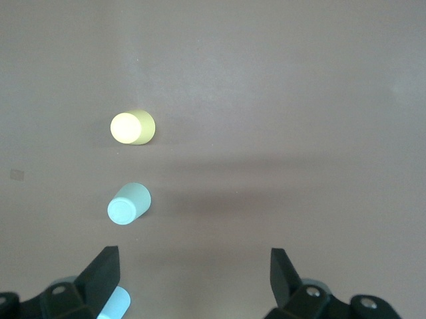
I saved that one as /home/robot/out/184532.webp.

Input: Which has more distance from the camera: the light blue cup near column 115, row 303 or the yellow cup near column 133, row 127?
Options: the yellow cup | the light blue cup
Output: the light blue cup
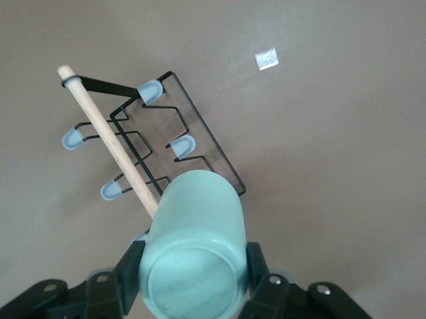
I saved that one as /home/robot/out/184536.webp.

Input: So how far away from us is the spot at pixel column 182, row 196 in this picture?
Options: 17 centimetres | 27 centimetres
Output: 17 centimetres
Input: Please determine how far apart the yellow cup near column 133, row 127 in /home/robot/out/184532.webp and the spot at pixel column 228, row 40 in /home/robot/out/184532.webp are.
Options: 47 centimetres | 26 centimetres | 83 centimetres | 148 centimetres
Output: 26 centimetres
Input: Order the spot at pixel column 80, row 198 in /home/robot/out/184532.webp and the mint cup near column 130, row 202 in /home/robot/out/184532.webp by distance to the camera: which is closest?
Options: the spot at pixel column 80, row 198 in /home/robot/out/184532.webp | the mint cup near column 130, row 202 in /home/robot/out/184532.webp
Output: the mint cup near column 130, row 202 in /home/robot/out/184532.webp
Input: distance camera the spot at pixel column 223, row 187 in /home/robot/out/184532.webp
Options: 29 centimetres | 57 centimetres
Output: 57 centimetres
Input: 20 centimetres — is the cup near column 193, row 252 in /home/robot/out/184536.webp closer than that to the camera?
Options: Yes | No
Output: Yes
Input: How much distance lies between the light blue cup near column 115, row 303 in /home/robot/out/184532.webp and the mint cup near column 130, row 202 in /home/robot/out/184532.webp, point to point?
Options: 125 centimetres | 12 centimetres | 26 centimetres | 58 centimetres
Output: 26 centimetres
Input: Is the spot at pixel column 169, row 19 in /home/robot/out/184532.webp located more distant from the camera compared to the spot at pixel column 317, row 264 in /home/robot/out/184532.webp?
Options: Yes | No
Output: No
